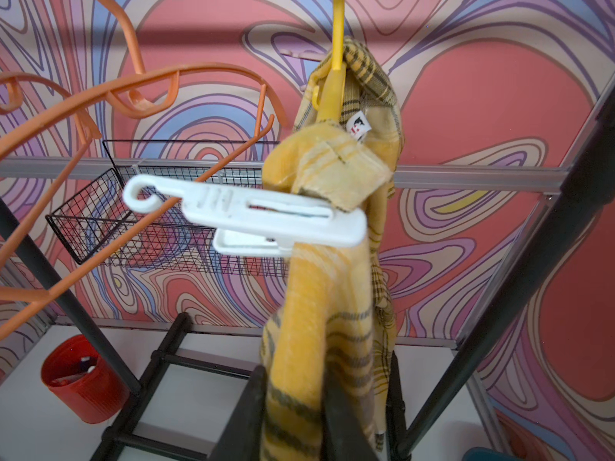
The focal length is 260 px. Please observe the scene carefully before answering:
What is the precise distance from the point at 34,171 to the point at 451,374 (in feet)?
2.467

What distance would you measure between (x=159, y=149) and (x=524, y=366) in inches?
32.67

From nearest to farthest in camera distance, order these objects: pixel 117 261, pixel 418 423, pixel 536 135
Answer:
1. pixel 418 423
2. pixel 536 135
3. pixel 117 261

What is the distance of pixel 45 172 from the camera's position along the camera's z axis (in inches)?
18.04

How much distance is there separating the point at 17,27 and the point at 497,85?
74.1cm

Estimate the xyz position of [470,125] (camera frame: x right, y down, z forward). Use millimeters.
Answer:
(262, -159, 431)

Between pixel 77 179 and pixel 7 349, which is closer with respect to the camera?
pixel 77 179

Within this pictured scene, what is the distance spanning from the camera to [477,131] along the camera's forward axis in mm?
437

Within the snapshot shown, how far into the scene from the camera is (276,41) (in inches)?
15.11

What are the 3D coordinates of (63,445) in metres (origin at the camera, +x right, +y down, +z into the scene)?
(-0.502, 0.412, 0.504)

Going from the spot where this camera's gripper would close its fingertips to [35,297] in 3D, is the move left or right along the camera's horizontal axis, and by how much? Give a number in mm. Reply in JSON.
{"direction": "left", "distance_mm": 163}

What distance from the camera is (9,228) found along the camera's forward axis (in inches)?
11.96

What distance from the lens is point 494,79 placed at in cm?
39.6

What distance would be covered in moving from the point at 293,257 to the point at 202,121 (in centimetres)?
44.8

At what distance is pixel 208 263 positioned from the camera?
24.95 inches

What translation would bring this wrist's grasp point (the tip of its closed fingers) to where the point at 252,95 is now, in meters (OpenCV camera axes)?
(-0.088, -0.261, 0.331)

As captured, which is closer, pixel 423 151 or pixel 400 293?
pixel 423 151

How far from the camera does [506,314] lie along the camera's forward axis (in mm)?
249

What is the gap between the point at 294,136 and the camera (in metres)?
0.104

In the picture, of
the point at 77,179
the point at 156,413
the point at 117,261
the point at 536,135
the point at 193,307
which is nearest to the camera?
the point at 536,135

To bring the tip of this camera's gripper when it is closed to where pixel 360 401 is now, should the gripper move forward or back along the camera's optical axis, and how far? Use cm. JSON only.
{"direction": "back", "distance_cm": 2.0}

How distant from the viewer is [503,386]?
0.605 m

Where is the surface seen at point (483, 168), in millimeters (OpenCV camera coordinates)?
(294, -98, 449)

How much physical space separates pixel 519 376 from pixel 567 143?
16.99 inches

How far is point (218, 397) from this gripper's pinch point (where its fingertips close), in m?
0.612

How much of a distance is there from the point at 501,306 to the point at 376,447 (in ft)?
0.813

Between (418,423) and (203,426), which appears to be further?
(203,426)
